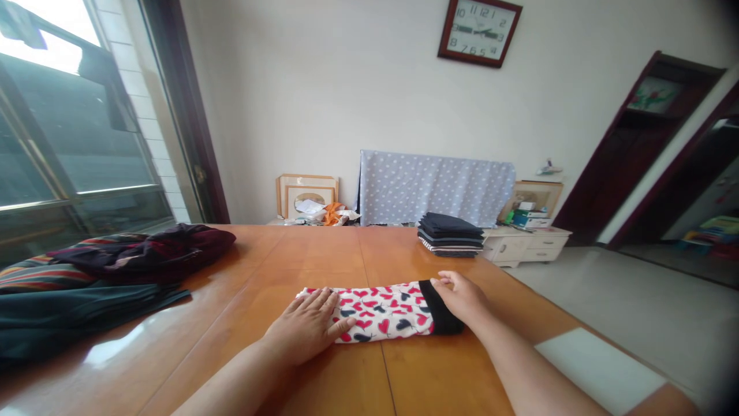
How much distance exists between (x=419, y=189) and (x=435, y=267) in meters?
1.018

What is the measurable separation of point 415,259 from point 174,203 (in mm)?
1736

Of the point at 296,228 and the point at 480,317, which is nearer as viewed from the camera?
the point at 480,317

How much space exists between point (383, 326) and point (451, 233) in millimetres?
427

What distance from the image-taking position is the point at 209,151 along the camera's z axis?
45.98 inches

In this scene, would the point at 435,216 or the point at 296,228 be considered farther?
the point at 296,228

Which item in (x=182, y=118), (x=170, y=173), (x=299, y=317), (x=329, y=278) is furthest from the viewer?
(x=170, y=173)

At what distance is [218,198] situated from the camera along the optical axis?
132.4 cm

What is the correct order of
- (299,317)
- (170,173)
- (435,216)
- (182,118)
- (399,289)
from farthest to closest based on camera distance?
1. (170,173)
2. (182,118)
3. (435,216)
4. (399,289)
5. (299,317)

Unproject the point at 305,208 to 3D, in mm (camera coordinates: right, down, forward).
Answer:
(-542, -55, 1518)

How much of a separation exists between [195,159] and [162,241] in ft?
3.198

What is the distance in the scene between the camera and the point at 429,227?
0.655 metres

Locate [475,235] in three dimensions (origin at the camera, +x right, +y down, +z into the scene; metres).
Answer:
(0.362, 0.100, 0.639)

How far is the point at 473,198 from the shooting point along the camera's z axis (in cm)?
161.2

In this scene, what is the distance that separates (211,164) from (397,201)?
51.64 inches

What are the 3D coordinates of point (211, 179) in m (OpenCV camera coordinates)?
(-1.069, -0.301, 1.233)

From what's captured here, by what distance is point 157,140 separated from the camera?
43.77 inches

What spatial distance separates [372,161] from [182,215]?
1.477m

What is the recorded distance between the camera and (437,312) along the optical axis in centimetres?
34.7

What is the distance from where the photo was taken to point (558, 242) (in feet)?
6.131

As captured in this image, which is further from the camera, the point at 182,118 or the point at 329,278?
the point at 182,118

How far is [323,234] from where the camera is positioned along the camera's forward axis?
2.570ft

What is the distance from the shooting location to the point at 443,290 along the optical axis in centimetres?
38.3
